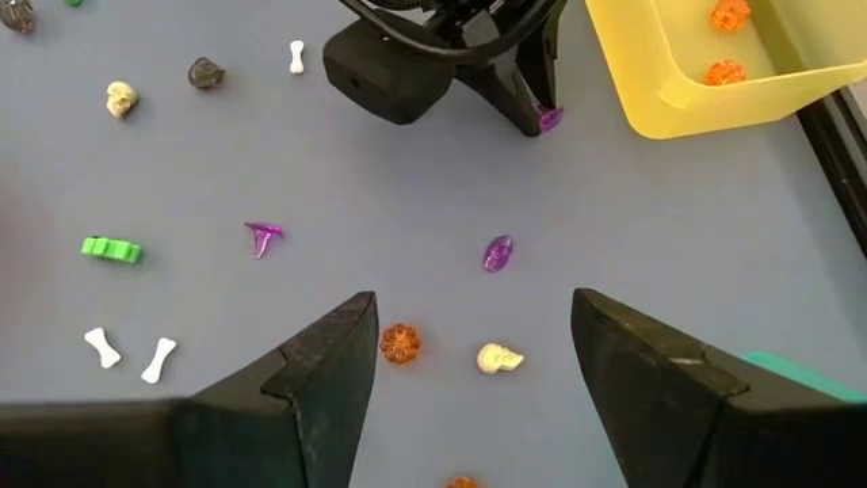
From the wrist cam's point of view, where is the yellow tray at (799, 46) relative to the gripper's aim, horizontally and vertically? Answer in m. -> 0.224 m right, 0.075 m up
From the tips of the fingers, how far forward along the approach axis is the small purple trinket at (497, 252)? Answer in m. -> 0.152 m
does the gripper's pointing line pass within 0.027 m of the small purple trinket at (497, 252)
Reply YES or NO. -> NO
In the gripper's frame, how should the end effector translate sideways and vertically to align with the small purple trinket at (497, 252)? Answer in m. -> 0.029 m right, 0.044 m down
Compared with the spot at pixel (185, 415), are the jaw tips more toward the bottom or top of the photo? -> top
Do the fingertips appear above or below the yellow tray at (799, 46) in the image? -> below
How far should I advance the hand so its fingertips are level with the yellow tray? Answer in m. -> 0.209 m
